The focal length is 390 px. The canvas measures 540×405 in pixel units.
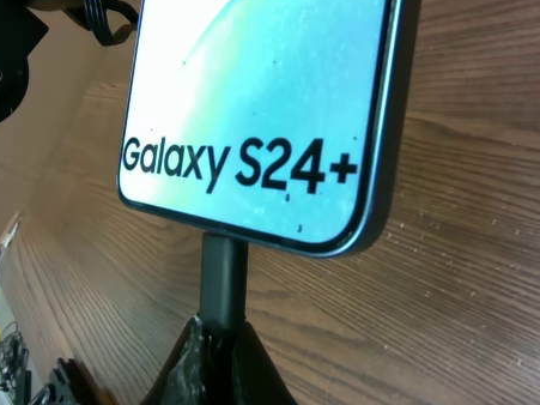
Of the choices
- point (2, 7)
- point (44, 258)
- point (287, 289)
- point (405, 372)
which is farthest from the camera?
point (44, 258)

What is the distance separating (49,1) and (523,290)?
286 mm

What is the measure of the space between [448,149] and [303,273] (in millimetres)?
137

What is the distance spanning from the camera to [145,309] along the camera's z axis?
1.331ft

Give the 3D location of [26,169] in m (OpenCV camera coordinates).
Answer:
(-0.479, -0.065, 0.717)

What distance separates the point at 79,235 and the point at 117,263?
132mm

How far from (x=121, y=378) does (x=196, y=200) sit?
0.388 metres

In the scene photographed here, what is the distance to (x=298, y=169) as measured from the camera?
64mm

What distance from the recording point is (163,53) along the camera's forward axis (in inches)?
3.63

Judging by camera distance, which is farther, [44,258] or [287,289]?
[44,258]

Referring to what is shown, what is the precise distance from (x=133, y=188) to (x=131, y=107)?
0.022 meters

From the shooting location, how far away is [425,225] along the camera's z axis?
0.269 m

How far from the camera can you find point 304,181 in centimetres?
6.3

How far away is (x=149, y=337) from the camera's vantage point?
389 mm

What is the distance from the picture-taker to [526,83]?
0.264 metres

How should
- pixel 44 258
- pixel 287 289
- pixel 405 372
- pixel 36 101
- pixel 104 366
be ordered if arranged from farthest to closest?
1. pixel 36 101
2. pixel 44 258
3. pixel 104 366
4. pixel 287 289
5. pixel 405 372

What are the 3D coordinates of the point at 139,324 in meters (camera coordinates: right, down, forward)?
(-0.140, 0.130, 0.404)

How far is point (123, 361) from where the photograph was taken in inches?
15.67

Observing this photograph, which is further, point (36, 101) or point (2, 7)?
point (36, 101)

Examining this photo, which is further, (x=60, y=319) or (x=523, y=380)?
(x=60, y=319)

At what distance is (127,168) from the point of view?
9.8 cm

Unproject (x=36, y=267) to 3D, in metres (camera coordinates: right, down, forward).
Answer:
(-0.387, 0.109, 0.607)

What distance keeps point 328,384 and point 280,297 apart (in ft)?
0.237
